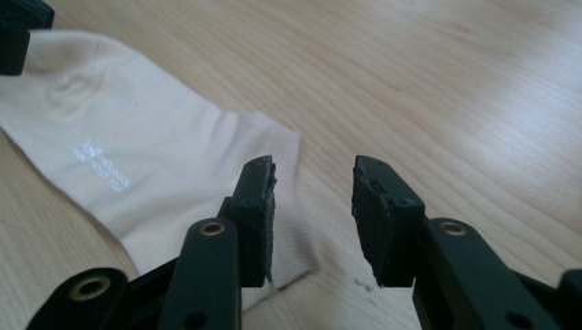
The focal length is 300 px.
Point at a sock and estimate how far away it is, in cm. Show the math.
Position in the image: (131, 165)
Endpoints: (122, 245), (197, 93)
Size in the image = √((197 - 122)² + (245 - 93)²) = 169 px
Physical size ≈ 8.8 cm
Distance from the camera = focal length × physical size / size in the image = 300 × 8.8 / 169 = 15.6 cm
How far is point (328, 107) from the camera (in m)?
0.173
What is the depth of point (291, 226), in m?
0.133
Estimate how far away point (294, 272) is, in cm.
12.3
